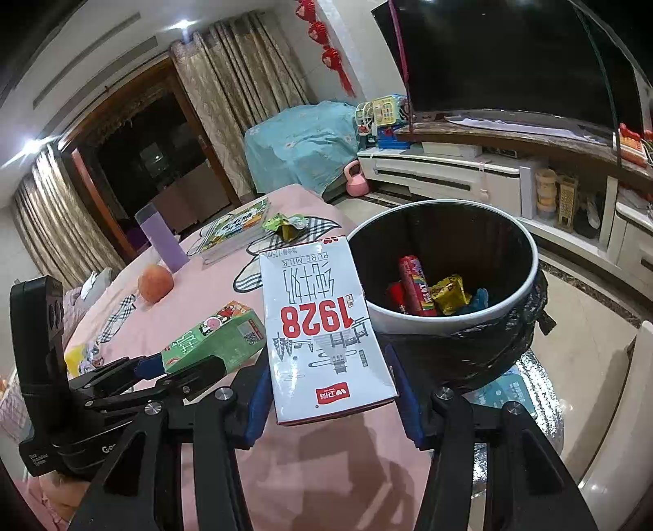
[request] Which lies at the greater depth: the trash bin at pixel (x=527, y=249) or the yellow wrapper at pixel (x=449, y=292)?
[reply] The yellow wrapper
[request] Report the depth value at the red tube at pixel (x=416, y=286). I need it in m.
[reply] Approximately 0.295 meters
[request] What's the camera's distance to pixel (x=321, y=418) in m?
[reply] Approximately 0.084 meters
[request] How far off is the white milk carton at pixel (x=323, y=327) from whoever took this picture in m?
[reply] Approximately 0.105 meters
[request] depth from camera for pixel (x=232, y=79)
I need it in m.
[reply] Approximately 1.736 meters
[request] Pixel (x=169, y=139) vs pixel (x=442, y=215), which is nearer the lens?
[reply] Pixel (x=442, y=215)
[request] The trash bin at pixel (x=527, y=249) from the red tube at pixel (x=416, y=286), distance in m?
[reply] Approximately 0.143 meters
